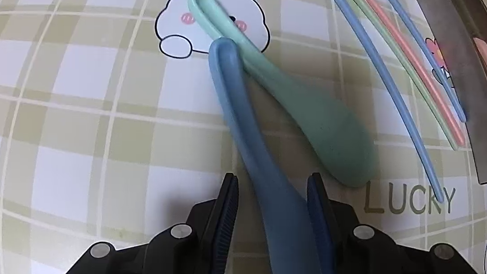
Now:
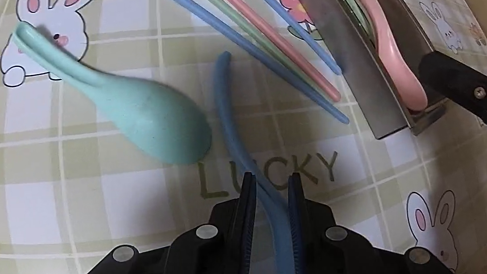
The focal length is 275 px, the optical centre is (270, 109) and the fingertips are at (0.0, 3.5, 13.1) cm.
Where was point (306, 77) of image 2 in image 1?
[445, 119]
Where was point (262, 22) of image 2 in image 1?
[417, 60]
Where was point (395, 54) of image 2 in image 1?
out of view
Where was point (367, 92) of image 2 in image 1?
[483, 142]
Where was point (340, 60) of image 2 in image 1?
[465, 109]
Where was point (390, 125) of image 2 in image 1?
out of view
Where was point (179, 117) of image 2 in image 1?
[361, 137]
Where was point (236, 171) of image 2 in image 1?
[392, 192]
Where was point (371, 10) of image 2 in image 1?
out of view
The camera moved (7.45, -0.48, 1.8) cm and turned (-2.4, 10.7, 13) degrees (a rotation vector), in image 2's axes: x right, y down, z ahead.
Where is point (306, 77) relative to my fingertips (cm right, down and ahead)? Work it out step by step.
Same point in image 1: (445, 119)
Lens distortion: too large to triangulate
Depth by eye ≈ 19.6 cm
Right of the camera = (x - centre x) · depth / focal length = (306 - 270) · 19.6 / 275 = 2.6 cm
Down from the camera = (y - centre y) · depth / focal length = (77 - 109) · 19.6 / 275 = -2.3 cm
Offset = (right, down, depth) - fingertips = (2.6, -2.3, 19.6) - (0.0, 3.5, 13.1) = (2.6, -5.8, 6.5) cm
Is that point where the fingertips would close? no
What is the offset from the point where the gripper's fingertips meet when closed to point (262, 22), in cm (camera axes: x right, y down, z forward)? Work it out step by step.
Same point in image 1: (417, 60)
Lens distortion: too large to triangulate
Depth by eye ≈ 19.5 cm
Right of the camera ≈ -0.7 cm
Down from the camera ≈ -6.5 cm
Offset = (right, down, depth) - fingertips = (-0.7, -6.5, 19.5) - (0.0, 3.5, 13.1) = (-0.7, -10.0, 6.4) cm
Is that point where the fingertips would close? no
